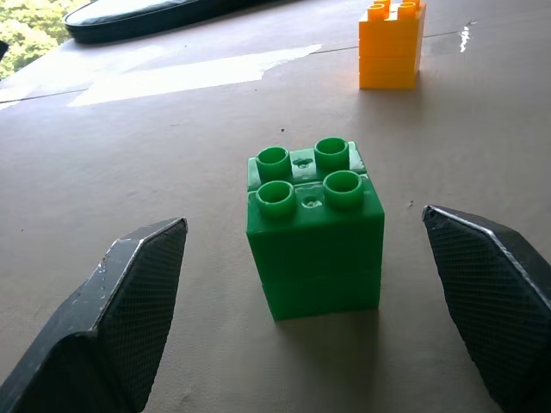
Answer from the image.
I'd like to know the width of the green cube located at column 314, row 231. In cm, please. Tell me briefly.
That'd be about 3.6 centimetres.

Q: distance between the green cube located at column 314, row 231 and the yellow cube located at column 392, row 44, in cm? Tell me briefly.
Best guess: 16.8 centimetres.

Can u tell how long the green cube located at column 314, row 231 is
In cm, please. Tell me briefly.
5.3 centimetres end to end.

